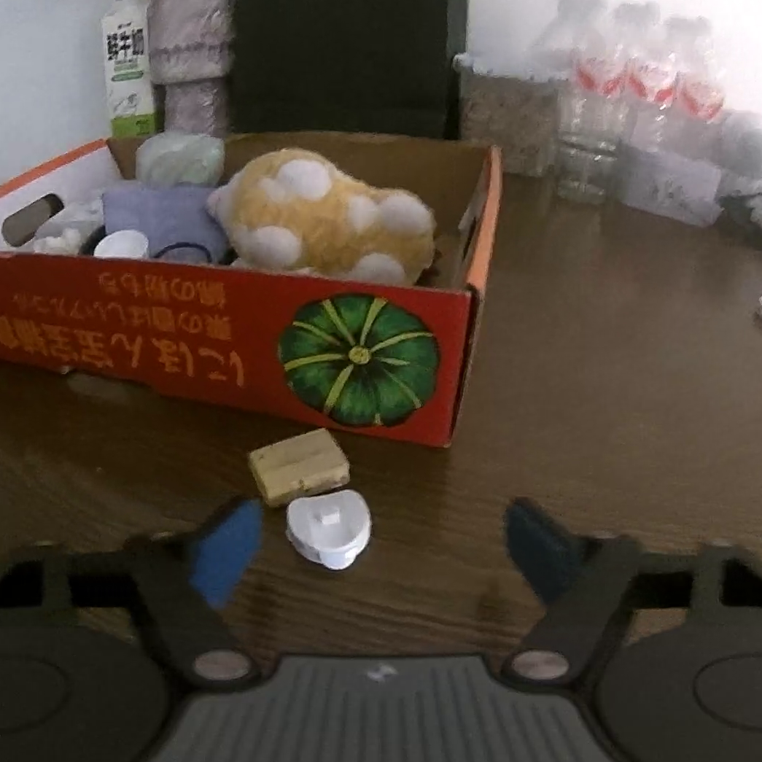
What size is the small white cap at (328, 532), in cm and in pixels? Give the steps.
Real size ~ 2.7 cm
Edges: (289, 540), (370, 524)
Size in pixels = sqrt((370 - 289)**2 + (540 - 524)**2) = 83 px
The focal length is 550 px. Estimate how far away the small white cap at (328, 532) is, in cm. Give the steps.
Distance from the camera = focal length * real size / size in pixels = 550 * 2.7 / 83 = 17.9 cm
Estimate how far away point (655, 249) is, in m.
0.406
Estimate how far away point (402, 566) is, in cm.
17.4
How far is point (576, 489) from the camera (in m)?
0.202
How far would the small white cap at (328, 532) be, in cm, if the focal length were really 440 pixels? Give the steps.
Distance from the camera = focal length * real size / size in pixels = 440 * 2.7 / 83 = 14.3 cm
